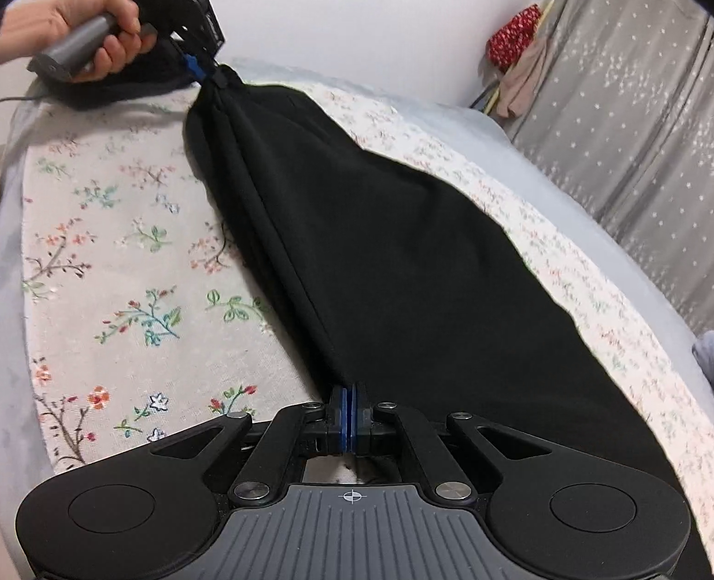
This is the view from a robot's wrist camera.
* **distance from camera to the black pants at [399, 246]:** 268 mm.
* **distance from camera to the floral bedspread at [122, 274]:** 161 mm.
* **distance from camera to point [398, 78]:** 1658 mm.
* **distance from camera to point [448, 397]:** 190 mm.
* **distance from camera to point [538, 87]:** 1792 mm.
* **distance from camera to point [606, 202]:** 1703 mm.
